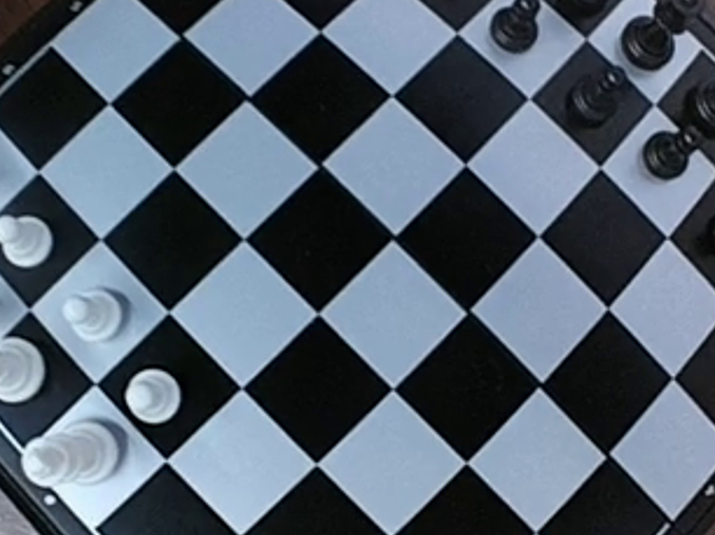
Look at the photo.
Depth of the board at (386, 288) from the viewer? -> The board at (386, 288) sits about 23.7 centimetres away.
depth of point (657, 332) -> Maybe 24.0 centimetres.
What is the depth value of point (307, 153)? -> Looks like 24.2 centimetres.
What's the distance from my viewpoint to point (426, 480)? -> 23.0 centimetres or so.
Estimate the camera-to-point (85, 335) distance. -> It's about 22.5 centimetres away.
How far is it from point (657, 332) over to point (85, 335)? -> Close to 17.7 centimetres.
